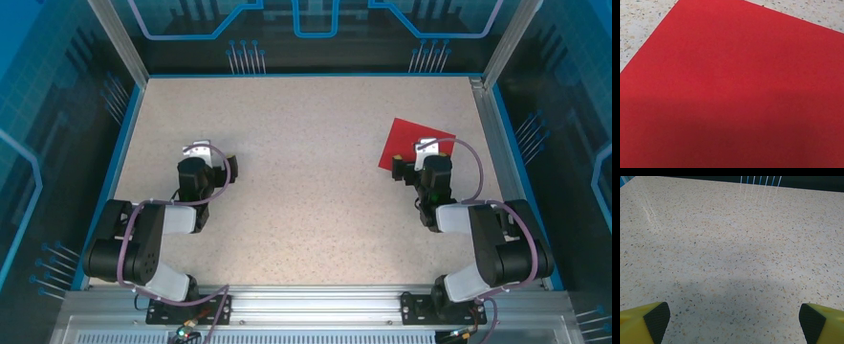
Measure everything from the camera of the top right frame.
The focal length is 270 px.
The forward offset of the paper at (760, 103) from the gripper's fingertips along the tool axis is 8.9 centimeters.
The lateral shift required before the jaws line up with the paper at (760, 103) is 2.8 centimeters to the right.
